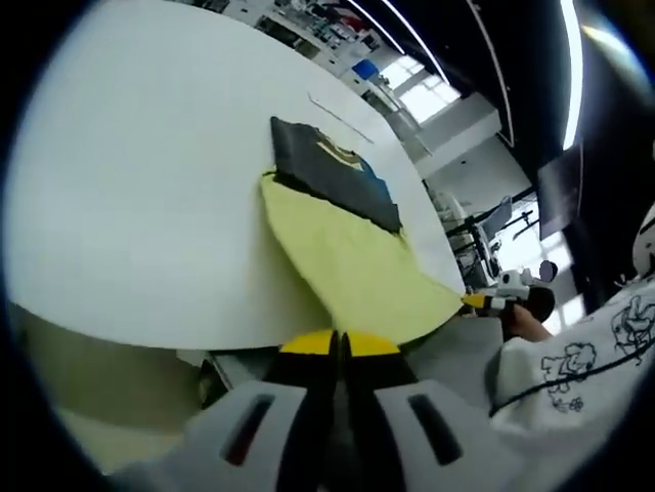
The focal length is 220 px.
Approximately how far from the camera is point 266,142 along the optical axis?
297 millimetres

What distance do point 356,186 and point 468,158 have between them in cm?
554.5

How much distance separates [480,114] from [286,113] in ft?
15.860

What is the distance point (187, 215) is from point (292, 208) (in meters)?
0.127

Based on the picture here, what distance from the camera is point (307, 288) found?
0.771ft

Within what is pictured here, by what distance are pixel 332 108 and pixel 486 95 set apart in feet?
16.369

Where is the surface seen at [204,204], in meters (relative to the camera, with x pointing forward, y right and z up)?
(0.186, -0.134, 0.036)

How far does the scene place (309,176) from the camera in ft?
1.021

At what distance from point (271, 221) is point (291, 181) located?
0.084m

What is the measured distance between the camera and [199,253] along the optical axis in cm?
16.4

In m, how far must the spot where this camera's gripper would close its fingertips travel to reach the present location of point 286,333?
0.091

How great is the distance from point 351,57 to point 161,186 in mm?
2736

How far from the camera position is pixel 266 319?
0.185m

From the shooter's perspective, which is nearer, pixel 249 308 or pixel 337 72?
pixel 249 308

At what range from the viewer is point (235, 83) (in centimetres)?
30.8

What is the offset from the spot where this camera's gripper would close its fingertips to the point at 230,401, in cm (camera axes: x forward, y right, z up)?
(-7.4, -3.2, -0.2)

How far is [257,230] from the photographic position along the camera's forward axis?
22.3 cm

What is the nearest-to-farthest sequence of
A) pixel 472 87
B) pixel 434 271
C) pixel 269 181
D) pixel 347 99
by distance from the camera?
pixel 269 181 < pixel 434 271 < pixel 347 99 < pixel 472 87

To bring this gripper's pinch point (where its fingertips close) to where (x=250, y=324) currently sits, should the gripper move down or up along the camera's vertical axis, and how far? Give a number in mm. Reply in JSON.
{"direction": "down", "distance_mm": 24}

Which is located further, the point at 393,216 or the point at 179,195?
the point at 393,216

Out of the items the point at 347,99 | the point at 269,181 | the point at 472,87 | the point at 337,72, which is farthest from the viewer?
the point at 472,87

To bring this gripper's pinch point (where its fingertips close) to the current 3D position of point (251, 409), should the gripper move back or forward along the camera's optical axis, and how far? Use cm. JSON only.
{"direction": "back", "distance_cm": 7.6}

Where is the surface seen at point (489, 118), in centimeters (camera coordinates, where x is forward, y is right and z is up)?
(316.9, 322.5, 257.3)

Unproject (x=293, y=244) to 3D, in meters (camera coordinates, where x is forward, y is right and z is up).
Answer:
(0.226, -0.046, -0.004)

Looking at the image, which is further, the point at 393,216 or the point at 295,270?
the point at 393,216

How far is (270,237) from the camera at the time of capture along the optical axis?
231mm

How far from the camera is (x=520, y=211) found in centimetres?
362.8
